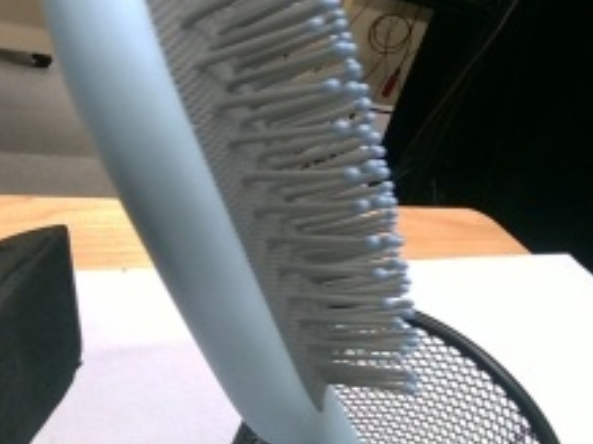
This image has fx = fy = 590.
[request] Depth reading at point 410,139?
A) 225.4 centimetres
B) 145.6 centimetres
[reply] B
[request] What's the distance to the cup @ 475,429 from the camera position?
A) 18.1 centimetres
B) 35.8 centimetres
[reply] A
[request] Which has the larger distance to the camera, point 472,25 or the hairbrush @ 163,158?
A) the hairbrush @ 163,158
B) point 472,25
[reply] B
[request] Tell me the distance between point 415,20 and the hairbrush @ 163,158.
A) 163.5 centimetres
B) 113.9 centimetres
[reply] A
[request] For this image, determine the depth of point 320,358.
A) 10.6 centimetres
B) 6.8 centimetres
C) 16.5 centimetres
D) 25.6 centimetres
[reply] A
